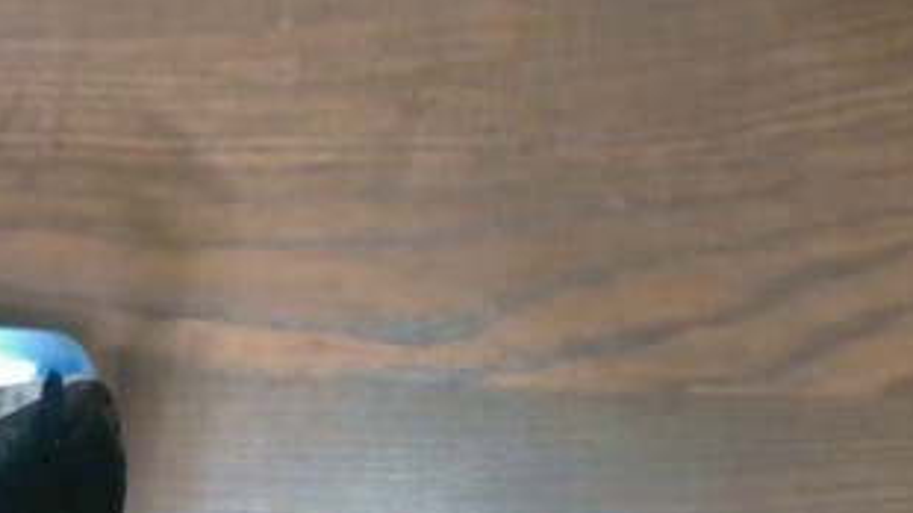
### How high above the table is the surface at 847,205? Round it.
0 centimeters.

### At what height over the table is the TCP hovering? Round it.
24 centimeters.

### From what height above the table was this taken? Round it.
34 centimeters.

